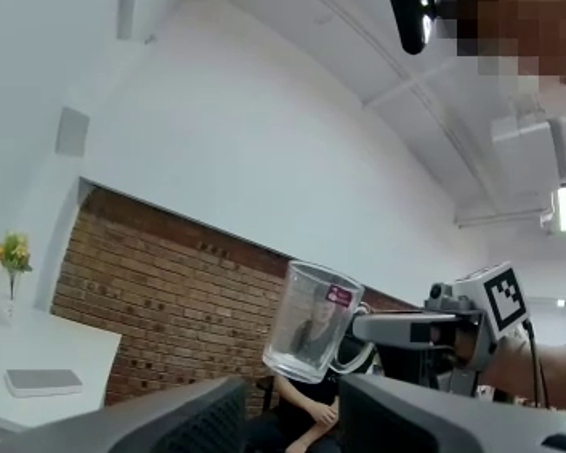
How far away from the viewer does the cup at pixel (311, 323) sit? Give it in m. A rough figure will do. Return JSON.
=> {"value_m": 0.2}
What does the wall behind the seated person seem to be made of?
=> It seems to be made of brick.
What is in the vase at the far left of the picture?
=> There are yellow flowers in it.
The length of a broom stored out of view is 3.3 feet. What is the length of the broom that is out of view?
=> 3.3 feet
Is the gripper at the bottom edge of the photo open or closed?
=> It is open.
